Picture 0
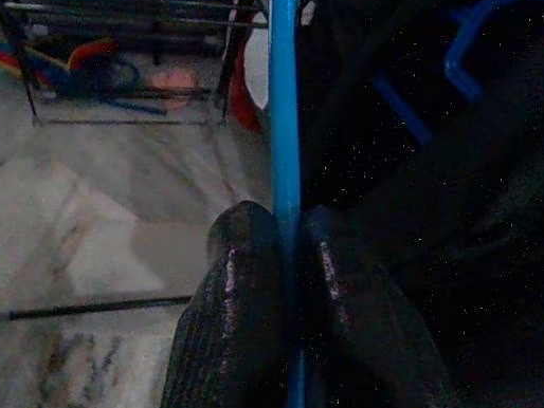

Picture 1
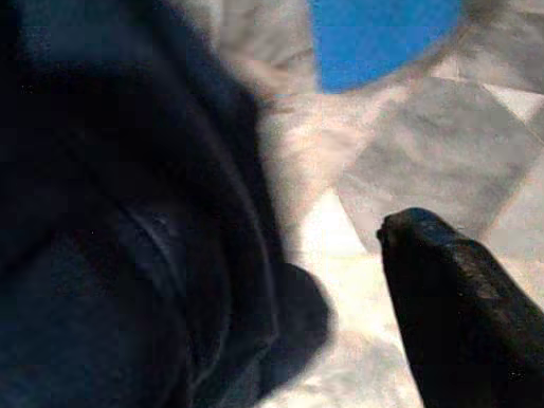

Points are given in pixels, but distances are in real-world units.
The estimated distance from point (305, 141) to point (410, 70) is 0.32 metres.
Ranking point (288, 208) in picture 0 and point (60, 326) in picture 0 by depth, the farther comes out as point (60, 326) in picture 0.
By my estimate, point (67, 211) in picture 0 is 0.95 metres from the camera.
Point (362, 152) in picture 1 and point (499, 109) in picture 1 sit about 0.31 metres from each other.
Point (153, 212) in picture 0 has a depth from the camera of 0.99 metres.
